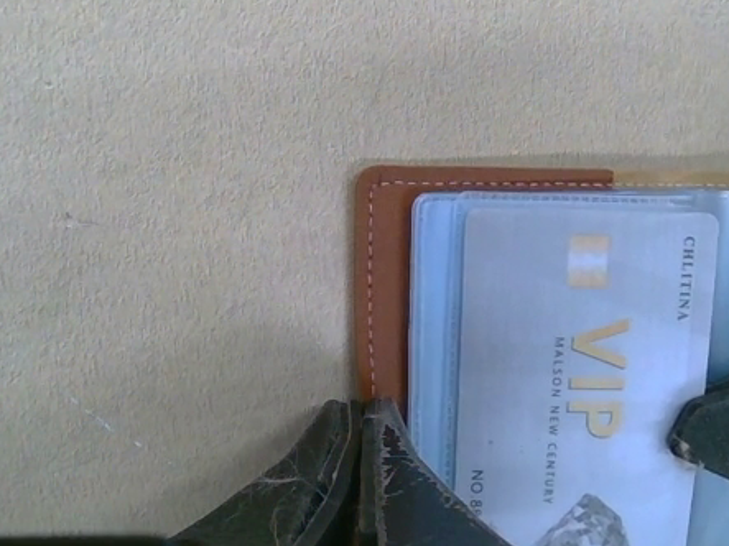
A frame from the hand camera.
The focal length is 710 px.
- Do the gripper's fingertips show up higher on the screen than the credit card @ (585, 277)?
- no
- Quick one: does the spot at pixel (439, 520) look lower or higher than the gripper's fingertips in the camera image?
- lower
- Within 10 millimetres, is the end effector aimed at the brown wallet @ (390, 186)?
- no
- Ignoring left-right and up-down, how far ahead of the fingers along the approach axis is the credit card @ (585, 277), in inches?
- approx. 0.9 inches
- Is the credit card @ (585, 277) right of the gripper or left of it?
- right
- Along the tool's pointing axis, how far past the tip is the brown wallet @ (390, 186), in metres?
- approx. 0.034 metres
